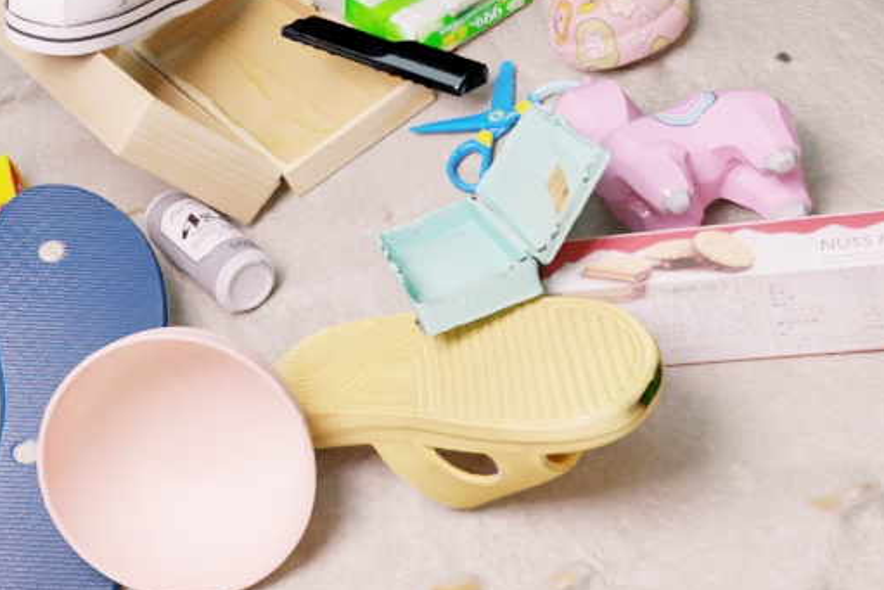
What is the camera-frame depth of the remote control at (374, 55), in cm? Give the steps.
Edge pixels: (293, 21), (483, 84)
Real size across the line of sight ≈ 13.5 cm
Size in the image = √((483 - 293)² + (84 - 21)²) = 200 px
Focal length ≈ 1590 px
Distance = focal length · real size / size in the image = 1590 · 13.5 / 200 = 107.3 cm
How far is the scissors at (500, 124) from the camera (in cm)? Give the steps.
Edge pixels: (571, 80), (463, 191)
Real size across the line of sight ≈ 10.1 cm
Size in the image = √((571 - 463)² + (191 - 80)²) = 155 px
Distance = focal length · real size / size in the image = 1590 · 10.1 / 155 = 103.6 cm
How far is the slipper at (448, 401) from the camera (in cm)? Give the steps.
Edge pixels: (295, 401), (662, 357)
Real size across the line of sight ≈ 19.5 cm
Size in the image = √((662 - 295)² + (401 - 357)²) = 370 px
Distance = focal length · real size / size in the image = 1590 · 19.5 / 370 = 83.8 cm
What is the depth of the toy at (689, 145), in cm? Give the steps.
Edge pixels: (532, 94), (811, 208)
Real size across the line of sight ≈ 17.5 cm
Size in the image = √((811 - 532)² + (208 - 94)²) = 301 px
Distance = focal length · real size / size in the image = 1590 · 17.5 / 301 = 92.4 cm
